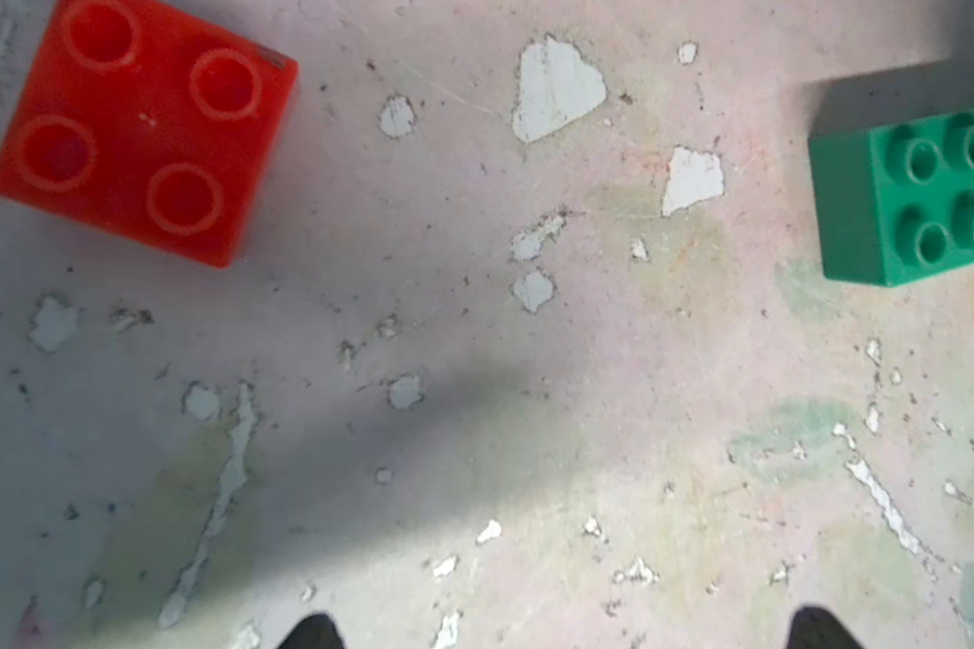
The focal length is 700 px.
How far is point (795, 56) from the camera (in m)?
0.154
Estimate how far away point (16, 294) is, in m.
0.108
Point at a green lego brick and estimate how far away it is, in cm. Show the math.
Pixel: (921, 208)
Edge pixels: (916, 120), (945, 271)
Size in the image = √((945 - 916)² + (271 - 120)²) = 154 px
True size ≈ 2.9 cm
Distance from the camera = focal length × true size / size in the image = 700 × 2.9 / 154 = 13.2 cm
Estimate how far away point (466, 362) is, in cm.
13.2
